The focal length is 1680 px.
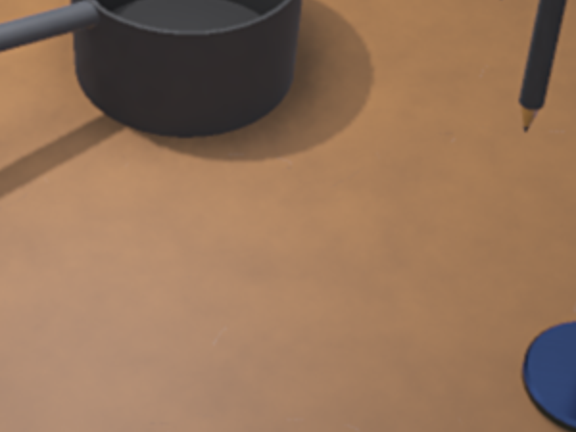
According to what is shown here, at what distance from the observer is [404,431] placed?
1.21 m

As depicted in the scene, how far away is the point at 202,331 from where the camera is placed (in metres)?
1.26

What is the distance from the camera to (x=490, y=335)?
1278 millimetres

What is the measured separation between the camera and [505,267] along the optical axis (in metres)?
1.33

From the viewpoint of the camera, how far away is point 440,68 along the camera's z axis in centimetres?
149.3

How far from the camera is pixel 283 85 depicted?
1435 millimetres
